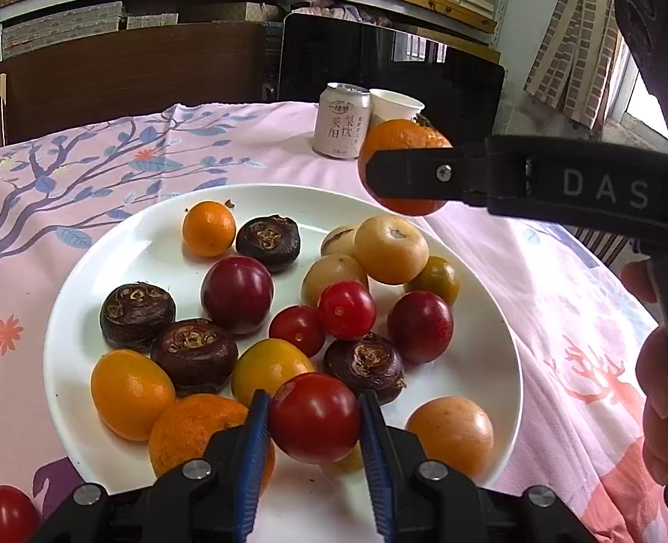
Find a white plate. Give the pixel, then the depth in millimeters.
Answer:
(129,254), 203 millimeters

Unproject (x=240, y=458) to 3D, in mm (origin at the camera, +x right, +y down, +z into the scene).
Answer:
(-23, 46, 80)

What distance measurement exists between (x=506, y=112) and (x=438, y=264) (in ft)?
5.290

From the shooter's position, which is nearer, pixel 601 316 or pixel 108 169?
pixel 601 316

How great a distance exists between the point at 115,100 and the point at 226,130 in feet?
2.365

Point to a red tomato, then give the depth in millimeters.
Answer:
(314, 416), 103 millimeters

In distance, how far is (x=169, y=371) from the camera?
0.146 meters

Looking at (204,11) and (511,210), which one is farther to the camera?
(204,11)

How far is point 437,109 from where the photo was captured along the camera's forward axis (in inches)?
50.80

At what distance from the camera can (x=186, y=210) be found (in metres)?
0.246

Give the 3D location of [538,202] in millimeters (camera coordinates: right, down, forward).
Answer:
(47, -17, 73)

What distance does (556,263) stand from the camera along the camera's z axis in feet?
1.115

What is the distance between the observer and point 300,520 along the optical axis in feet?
0.403

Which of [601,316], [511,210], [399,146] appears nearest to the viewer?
[511,210]

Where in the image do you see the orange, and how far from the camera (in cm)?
(397, 139), 14.1 cm

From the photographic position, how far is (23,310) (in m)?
0.176

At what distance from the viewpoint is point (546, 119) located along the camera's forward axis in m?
1.282

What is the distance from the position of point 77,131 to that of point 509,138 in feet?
1.845

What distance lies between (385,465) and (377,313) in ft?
0.480

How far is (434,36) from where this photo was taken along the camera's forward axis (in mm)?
1154
